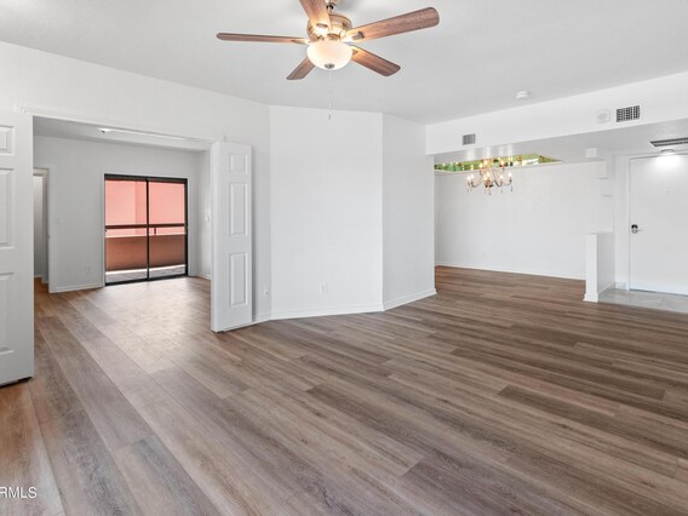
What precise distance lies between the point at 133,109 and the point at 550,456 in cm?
448

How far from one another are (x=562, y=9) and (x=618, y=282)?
6081 millimetres

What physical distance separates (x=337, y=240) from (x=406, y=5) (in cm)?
305

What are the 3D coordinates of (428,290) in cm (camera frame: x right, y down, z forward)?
(141, 54, 639)

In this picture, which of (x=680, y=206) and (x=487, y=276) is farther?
(x=487, y=276)

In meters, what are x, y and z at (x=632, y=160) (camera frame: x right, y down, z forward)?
(5.12, -1.73, 6.81)

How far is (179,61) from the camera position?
3513 millimetres

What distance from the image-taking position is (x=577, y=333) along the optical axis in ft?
14.5

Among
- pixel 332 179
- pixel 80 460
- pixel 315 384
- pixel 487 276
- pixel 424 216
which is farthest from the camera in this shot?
pixel 487 276

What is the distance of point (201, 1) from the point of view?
8.46ft

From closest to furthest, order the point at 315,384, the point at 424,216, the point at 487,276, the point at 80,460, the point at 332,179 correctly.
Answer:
the point at 80,460 → the point at 315,384 → the point at 332,179 → the point at 424,216 → the point at 487,276

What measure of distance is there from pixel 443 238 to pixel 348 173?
5990 millimetres

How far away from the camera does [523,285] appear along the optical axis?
7513mm

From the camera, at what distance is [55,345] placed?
12.9 ft

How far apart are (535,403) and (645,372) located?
1.34 meters

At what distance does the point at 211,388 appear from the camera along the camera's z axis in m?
2.97

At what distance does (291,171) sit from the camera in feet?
16.4

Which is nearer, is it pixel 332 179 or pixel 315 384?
pixel 315 384

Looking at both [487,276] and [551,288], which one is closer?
[551,288]

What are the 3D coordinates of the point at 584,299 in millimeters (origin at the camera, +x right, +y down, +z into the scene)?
(3853, 669, 6147)

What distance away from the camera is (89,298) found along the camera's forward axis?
626cm

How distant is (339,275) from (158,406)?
3008 mm

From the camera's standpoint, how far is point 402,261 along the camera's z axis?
5.79 metres
